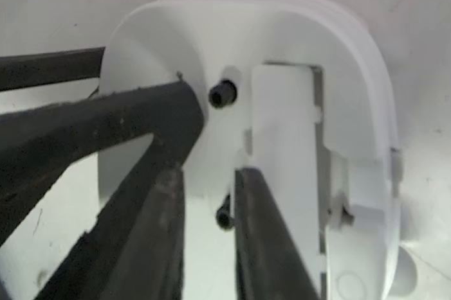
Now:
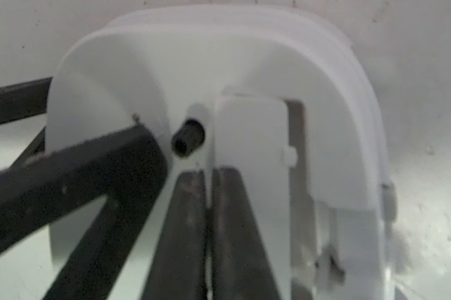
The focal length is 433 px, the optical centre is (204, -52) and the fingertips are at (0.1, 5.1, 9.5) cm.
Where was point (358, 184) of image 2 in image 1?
[368, 137]
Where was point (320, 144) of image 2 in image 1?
[335, 102]
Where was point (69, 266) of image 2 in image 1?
[121, 190]
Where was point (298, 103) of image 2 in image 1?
[319, 68]
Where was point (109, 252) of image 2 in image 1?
[153, 183]
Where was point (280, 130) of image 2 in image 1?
[306, 92]
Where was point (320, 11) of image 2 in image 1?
[342, 0]
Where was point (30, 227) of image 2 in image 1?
[95, 148]
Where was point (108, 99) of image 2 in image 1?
[154, 61]
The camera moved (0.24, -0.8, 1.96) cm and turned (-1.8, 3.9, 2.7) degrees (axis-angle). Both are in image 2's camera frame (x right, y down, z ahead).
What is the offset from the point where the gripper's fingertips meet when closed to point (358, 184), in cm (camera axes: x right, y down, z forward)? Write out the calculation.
Same point in image 1: (368, 137)
Lens distortion: small
With the camera's turn undone = (368, 137) rotated by (1.8, -3.9, -2.7) degrees = (341, 110)
Parallax in y = 110 - 184 = -74 px
Pixels from centre = 110 - (-52) = 162 px
Depth = (focal length * move down - pixels from centre * move ahead) / parallax = (433 * (-0.8) - 162 * 1.96) / (-74) = (-346.4 - 317.52) / (-74) = -663.92 / (-74) = 9.0 cm
Right of the camera ~ 3.2 cm
Down from the camera ~ 4.6 cm
From the fingertips = (right, down, depth) - fingertips = (3.2, 4.6, 9.0) - (0.1, 5.1, 9.5) = (3.1, -0.5, -0.5) cm
Would closing now pinch that exact spot? maybe
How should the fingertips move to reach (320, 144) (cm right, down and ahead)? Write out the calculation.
Same point in image 1: (335, 102)
Lens distortion: small
With the camera's turn undone = (335, 102) rotated by (1.8, -3.9, -2.7) degrees = (309, 79)
Parallax in y = 79 - 144 = -65 px
Pixels from centre = 79 - (-52) = 131 px
Depth = (focal length * move down - pixels from centre * move ahead) / parallax = (433 * (-0.8) - 131 * 1.96) / (-65) = (-346.4 - 256.76) / (-65) = -603.16 / (-65) = 9.3 cm
Right of the camera ~ 2.5 cm
Down from the camera ~ 3.9 cm
From the fingertips = (right, down, depth) - fingertips = (2.5, 3.9, 9.3) - (0.1, 5.1, 9.5) = (2.4, -1.2, -0.2) cm
Would closing now pinch that exact spot? maybe
